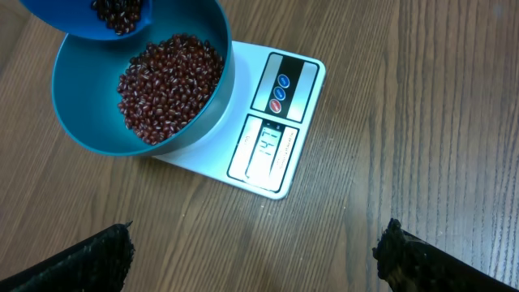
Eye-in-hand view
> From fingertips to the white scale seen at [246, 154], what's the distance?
roughly 6.8 inches
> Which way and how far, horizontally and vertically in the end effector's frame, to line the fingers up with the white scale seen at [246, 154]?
left 0.6 inches, then down 2.0 inches
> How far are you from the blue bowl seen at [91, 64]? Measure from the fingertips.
roughly 10.4 inches
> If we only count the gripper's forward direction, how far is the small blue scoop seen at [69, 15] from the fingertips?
roughly 7.5 inches
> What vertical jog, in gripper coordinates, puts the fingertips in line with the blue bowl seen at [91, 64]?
up 1.2 inches
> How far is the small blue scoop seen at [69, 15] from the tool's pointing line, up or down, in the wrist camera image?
up 3.0 inches
